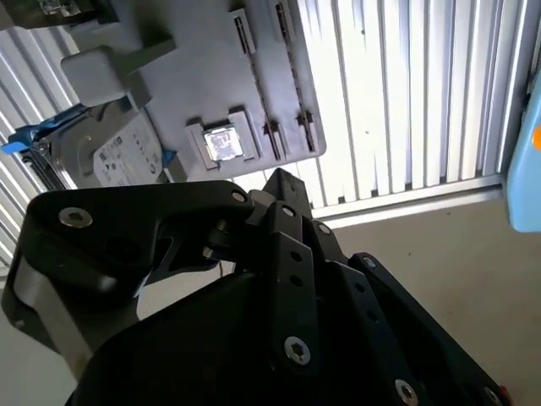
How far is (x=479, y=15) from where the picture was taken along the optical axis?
11.70 inches

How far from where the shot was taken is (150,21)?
29.7cm

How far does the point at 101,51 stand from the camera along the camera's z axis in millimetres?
187

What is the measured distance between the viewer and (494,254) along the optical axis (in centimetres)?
119.2

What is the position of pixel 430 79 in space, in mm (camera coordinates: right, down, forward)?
(159, -121, 328)

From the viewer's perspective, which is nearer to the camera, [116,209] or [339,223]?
[116,209]

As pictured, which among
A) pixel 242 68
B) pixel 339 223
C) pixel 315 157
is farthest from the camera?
pixel 339 223

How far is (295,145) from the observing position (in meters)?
0.360

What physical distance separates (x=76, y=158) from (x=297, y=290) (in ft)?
0.702

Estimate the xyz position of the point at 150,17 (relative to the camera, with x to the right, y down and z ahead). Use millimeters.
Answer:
(-107, -165, 296)

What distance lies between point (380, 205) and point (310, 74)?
0.601ft

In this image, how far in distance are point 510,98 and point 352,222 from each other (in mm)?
210

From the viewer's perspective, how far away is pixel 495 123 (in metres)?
0.351

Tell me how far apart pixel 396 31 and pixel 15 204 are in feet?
1.566

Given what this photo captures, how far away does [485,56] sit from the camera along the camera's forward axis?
31.6cm

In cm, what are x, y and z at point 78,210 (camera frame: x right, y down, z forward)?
(-4.3, 0.2, 7.5)

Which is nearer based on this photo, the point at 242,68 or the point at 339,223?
the point at 242,68

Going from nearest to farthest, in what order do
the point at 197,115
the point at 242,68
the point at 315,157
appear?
the point at 242,68
the point at 197,115
the point at 315,157

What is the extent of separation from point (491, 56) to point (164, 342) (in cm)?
38.1

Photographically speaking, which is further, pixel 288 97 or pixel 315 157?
pixel 315 157

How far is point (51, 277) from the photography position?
0.219ft

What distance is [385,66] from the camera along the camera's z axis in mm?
322

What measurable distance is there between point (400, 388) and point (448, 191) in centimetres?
38.8
